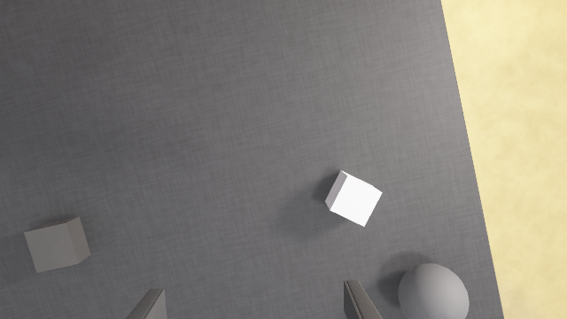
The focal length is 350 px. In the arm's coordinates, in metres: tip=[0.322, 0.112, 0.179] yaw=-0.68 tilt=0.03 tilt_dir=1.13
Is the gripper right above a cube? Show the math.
Cube: pixel (353, 198)
Spot straight below the gripper: (269, 182)
Offset right in the image ≈ 0.082 m
Offset up in the image ≈ -0.014 m
Image right, in the arm's axes = (cos(yaw), sin(yaw)) = (cos(-0.68), sin(-0.68)) = (0.778, -0.629)
Image up, in the arm's axes = (-sin(yaw), cos(yaw)) = (0.629, 0.778)
Move = offset right × image right + offset up × image up = 0.082 × (0.778, -0.629) + (-0.014) × (0.629, 0.778) = (0.055, -0.062) m
New position = tip + move = (0.322, 0.112) + (0.055, -0.062) = (0.377, 0.050) m
Distance to move = √(0.055² + (-0.062)²) = 0.083 m
Lined up (within 0.02 m)? 0.083 ≥ 0.02, so no
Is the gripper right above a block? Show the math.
Block: pixel (58, 245)
Spot straight below the gripper: (269, 182)
Offset right in the image ≈ -0.217 m
Offset up in the image ≈ -0.052 m
Image right, in the arm's axes = (cos(yaw), sin(yaw)) = (cos(-0.68), sin(-0.68)) = (0.778, -0.629)
Image up, in the arm's axes = (-sin(yaw), cos(yaw)) = (0.629, 0.778)
Move = offset right × image right + offset up × image up = -0.217 × (0.778, -0.629) + (-0.052) × (0.629, 0.778) = (-0.202, 0.096) m
New position = tip + move = (0.322, 0.112) + (-0.202, 0.096) = (0.120, 0.208) m
Distance to move = √((-0.202)² + 0.096²) = 0.224 m
Lined up (within 0.02 m)? 0.224 ≥ 0.02, so no
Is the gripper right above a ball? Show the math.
Ball: pixel (432, 293)
Spot straight below the gripper: (269, 182)
Offset right in the image ≈ 0.151 m
Offset up in the image ≈ -0.103 m
Image right, in the arm's axes = (cos(yaw), sin(yaw)) = (cos(-0.68), sin(-0.68)) = (0.778, -0.629)
Image up, in the arm's axes = (-sin(yaw), cos(yaw)) = (0.629, 0.778)
Move = offset right × image right + offset up × image up = 0.151 × (0.778, -0.629) + (-0.103) × (0.629, 0.778) = (0.053, -0.175) m
New position = tip + move = (0.322, 0.112) + (0.053, -0.175) = (0.375, -0.063) m
Distance to move = √(0.053² + (-0.175)²) = 0.183 m
Lined up (within 0.02 m)? 0.183 ≥ 0.02, so no
